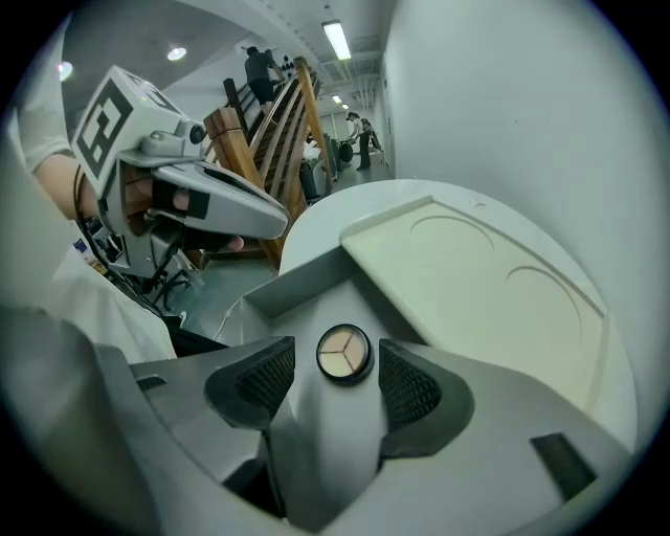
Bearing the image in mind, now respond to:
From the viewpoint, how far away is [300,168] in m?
1.989

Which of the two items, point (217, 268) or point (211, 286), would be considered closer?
point (211, 286)

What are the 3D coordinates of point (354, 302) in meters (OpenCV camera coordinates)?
(0.021, 0.043, 0.180)

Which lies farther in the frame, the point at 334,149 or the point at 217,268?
the point at 334,149

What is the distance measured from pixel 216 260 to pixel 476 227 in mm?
2671

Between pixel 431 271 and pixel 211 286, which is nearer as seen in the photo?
pixel 431 271

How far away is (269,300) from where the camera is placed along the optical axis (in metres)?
0.169

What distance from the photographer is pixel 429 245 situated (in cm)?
13.0

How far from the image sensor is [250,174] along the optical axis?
2.975ft

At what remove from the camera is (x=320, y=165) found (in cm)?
227.7

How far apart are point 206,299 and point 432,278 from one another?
2167mm

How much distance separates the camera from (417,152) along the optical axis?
1215 mm

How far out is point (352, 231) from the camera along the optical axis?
159 mm

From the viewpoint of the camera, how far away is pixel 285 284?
166 mm

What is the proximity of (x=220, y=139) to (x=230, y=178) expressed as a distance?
103.2cm

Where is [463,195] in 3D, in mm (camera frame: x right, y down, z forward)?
(339, -186, 335)

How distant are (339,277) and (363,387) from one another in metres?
0.122

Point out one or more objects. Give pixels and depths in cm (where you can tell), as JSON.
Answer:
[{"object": "small round compact", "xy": [344, 354]}, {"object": "box floor", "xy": [314, 317], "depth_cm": 17.8}]
